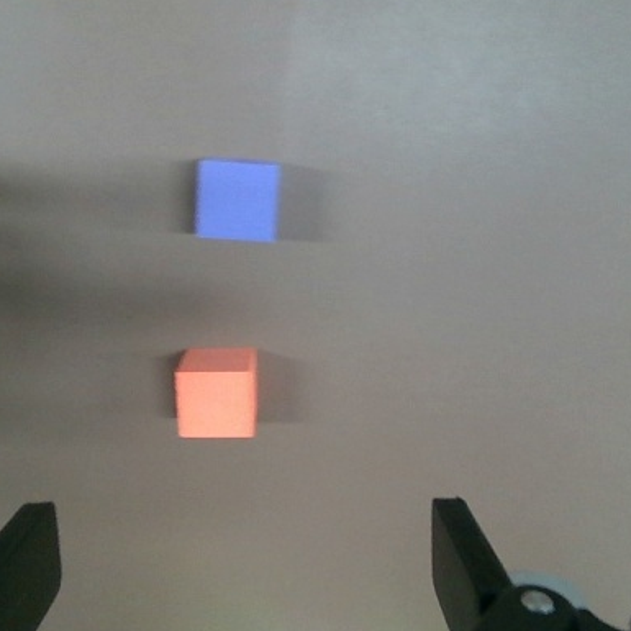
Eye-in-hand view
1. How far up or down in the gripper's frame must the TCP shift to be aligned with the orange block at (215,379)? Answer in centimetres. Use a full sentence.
The TCP, moving up or down in the tool frame to center on the orange block at (215,379), needs to go 6.5 cm down.
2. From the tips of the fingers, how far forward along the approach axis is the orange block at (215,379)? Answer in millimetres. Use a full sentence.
For the fingertips to be even with the orange block at (215,379), the arm must advance 359 mm.
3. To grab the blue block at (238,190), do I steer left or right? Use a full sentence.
In this image, the blue block at (238,190) sits on the gripper's left.
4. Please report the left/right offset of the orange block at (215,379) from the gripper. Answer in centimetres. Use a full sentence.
The left/right gap between the gripper fingers and the orange block at (215,379) measures 4.6 cm to the left.
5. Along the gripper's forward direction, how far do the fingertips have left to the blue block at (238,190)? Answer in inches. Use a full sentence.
Measured along the approach axis, the fingertips are short of the blue block at (238,190) by 13.1 in.
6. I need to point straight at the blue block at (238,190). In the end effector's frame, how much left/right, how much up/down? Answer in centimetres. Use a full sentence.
The in-plane displacement from the gripper axis to the blue block at (238,190) amounts to 2.4 cm to the left and 8.9 cm up.
